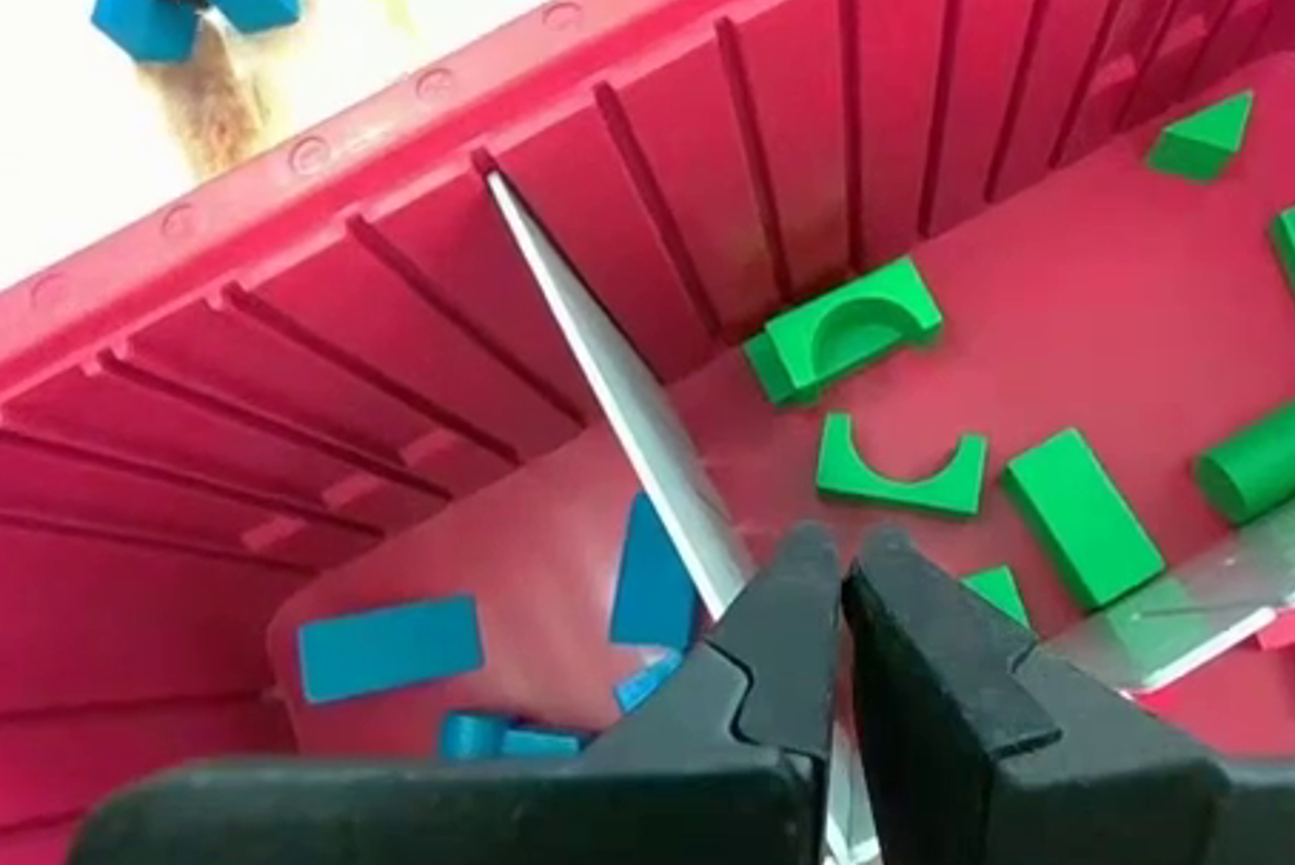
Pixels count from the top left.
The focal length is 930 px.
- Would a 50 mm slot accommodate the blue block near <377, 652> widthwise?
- Yep.
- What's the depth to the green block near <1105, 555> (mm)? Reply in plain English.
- Seen from the camera, the green block near <1105, 555> lies at a depth of 335 mm.
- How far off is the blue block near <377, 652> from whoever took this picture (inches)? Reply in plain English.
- The range from the camera to the blue block near <377, 652> is 14 in.
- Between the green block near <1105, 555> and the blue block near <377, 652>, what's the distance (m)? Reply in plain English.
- Going straight from the green block near <1105, 555> to the blue block near <377, 652> covers 0.28 m.
